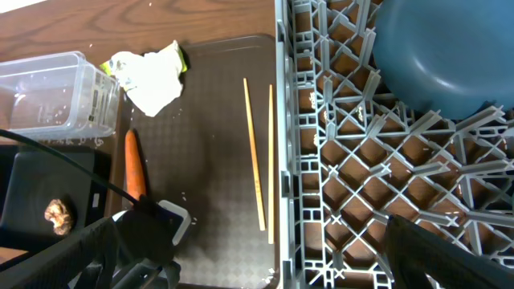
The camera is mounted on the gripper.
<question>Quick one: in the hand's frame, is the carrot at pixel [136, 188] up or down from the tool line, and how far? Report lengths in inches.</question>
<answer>down 6.8 inches</answer>
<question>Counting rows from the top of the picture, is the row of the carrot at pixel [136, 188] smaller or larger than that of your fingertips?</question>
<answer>smaller</answer>
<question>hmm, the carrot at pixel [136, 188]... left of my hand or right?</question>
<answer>left</answer>
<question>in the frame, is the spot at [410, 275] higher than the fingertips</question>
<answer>no</answer>
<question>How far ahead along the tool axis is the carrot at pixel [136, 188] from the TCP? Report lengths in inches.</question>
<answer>11.1 inches</answer>
